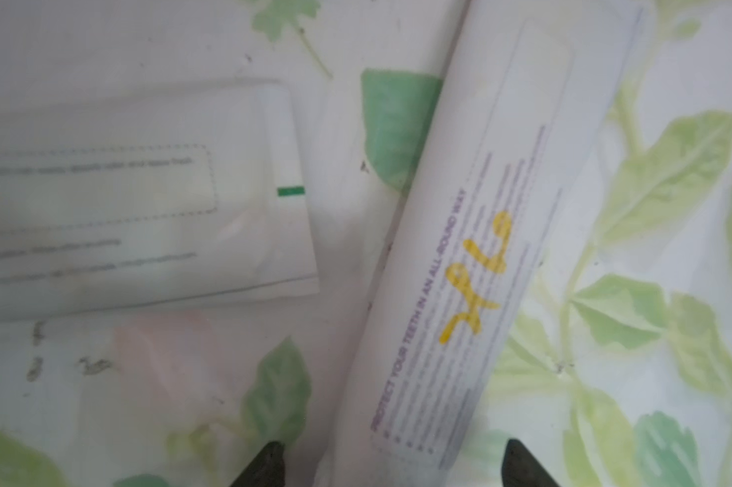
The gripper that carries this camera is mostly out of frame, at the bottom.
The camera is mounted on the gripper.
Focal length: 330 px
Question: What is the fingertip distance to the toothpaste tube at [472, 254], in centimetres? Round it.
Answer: roughly 6 cm

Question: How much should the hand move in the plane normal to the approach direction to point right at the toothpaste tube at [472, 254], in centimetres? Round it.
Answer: right by 2 cm and up by 5 cm

